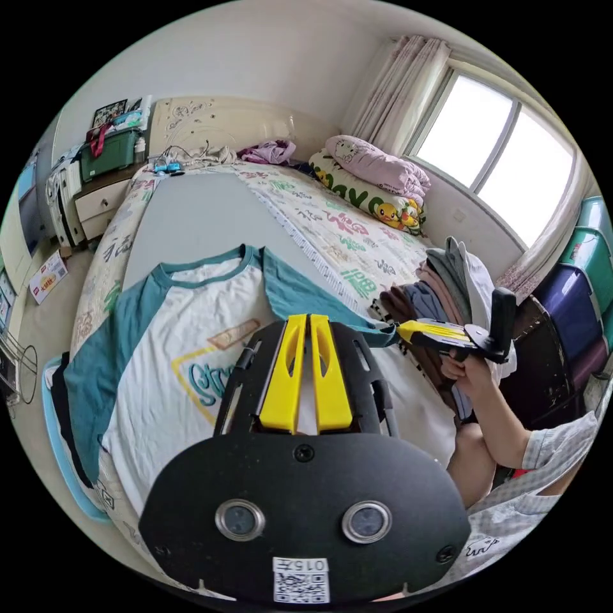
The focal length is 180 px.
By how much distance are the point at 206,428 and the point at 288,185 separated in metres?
1.438

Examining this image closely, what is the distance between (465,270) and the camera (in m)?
0.405

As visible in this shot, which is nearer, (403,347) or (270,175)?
(403,347)

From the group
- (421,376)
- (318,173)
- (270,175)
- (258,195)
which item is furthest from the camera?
(318,173)

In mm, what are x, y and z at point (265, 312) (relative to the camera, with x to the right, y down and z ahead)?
(-97, 0, 387)

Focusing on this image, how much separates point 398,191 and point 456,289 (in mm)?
1058

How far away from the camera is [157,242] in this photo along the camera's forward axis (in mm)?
413

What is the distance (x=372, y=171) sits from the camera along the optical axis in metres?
1.102

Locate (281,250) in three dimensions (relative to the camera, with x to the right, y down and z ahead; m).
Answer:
(-0.091, -0.202, 0.558)

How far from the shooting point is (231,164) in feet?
3.932

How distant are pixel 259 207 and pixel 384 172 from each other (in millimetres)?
1031

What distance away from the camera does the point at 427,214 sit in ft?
4.840

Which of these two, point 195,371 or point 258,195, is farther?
point 258,195

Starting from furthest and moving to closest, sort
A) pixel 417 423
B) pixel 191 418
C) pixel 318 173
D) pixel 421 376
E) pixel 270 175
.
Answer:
1. pixel 318 173
2. pixel 270 175
3. pixel 421 376
4. pixel 417 423
5. pixel 191 418

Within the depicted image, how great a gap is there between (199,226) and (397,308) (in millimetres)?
712

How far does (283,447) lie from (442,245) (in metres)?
2.108

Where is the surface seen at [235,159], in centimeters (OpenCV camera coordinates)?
(-69.7, -145.5, 123.8)

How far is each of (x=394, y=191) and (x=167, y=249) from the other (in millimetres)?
1447

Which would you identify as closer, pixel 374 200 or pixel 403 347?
pixel 403 347

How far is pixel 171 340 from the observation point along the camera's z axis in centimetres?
27.9

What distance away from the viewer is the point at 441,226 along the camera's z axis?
1.408 metres

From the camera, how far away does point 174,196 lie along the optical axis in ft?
2.025

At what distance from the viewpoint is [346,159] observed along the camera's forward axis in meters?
1.230
